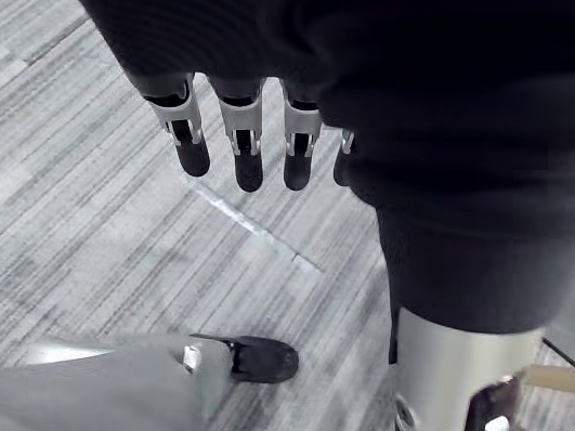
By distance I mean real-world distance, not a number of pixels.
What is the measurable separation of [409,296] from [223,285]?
51.2 centimetres

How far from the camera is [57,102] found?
0.631 m

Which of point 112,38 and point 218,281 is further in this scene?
point 218,281

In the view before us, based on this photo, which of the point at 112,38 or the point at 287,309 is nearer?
the point at 112,38

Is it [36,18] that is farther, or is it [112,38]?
[36,18]

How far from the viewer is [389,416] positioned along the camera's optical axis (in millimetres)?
514

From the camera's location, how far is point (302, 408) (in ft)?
1.653

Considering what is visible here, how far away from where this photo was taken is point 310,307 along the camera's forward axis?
554 mm

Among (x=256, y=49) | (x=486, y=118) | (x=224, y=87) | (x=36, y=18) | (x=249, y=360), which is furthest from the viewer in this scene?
(x=36, y=18)

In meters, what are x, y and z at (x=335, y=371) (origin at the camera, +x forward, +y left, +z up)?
(0.526, -0.079, -0.261)

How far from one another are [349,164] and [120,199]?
0.598 m

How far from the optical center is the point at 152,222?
22.65 inches

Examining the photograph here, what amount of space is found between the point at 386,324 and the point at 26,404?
518 millimetres

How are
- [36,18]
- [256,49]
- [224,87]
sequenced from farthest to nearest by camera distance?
1. [36,18]
2. [224,87]
3. [256,49]

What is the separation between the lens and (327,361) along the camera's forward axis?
20.86 inches

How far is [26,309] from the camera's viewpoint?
51.3cm

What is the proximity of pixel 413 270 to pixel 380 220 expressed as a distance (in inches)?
0.47

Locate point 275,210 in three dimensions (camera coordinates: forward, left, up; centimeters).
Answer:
(60.5, 2.2, 0.9)

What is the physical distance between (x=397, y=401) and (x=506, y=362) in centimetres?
2.8

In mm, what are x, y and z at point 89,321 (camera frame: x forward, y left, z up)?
(514, 300, -161)

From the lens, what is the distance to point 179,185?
1.979 ft

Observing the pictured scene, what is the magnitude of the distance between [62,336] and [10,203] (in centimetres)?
23.9

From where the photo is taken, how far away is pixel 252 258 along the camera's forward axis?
0.571 m
